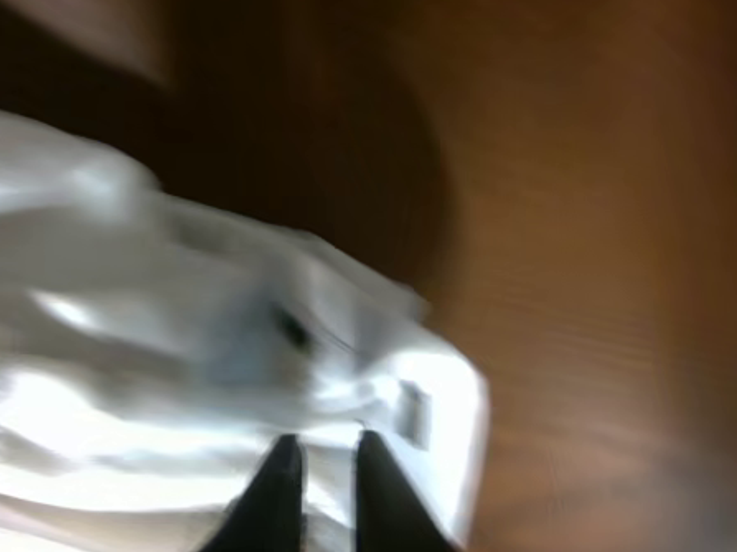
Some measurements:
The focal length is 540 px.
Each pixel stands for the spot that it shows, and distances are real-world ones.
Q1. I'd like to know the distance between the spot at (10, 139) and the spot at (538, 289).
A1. ~149 mm

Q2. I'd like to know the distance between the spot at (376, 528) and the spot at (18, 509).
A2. ~134 mm

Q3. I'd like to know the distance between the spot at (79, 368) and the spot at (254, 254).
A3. ~53 mm

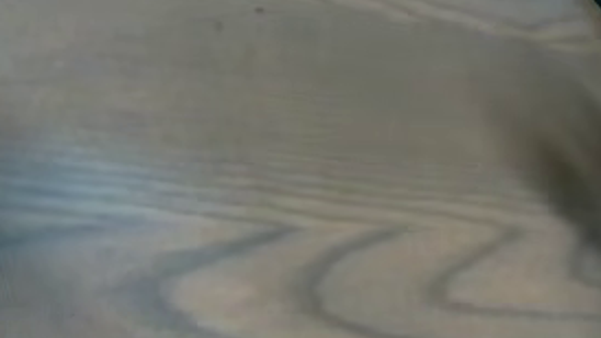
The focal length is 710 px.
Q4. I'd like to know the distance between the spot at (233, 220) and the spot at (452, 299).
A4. ~158 mm

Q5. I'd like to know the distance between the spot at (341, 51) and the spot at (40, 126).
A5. ~229 mm

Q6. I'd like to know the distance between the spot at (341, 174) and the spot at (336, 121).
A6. ~40 mm

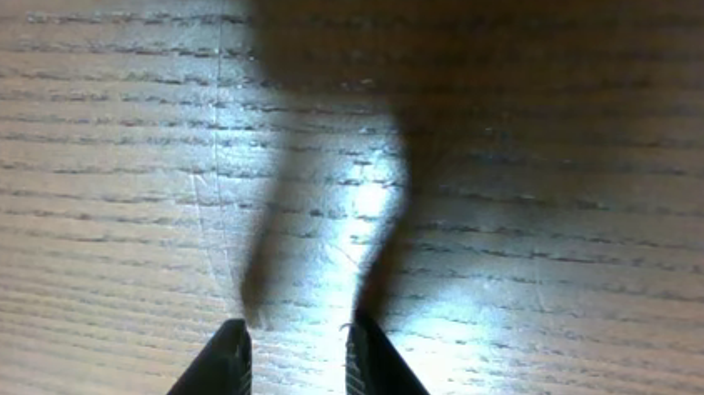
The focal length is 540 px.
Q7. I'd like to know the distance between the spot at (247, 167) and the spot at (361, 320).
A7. ~34 mm

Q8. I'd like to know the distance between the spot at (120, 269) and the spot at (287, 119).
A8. ~48 mm

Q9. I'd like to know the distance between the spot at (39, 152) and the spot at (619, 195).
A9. ~83 mm

